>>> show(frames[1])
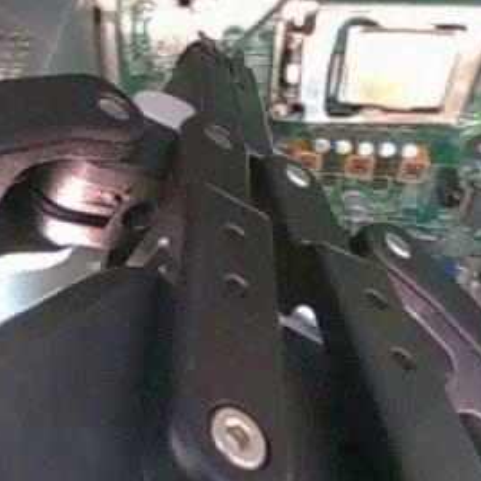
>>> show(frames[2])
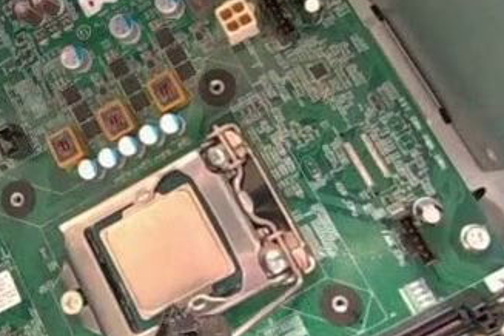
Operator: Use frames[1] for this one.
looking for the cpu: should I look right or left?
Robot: right
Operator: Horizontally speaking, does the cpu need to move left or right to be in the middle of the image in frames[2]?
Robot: right
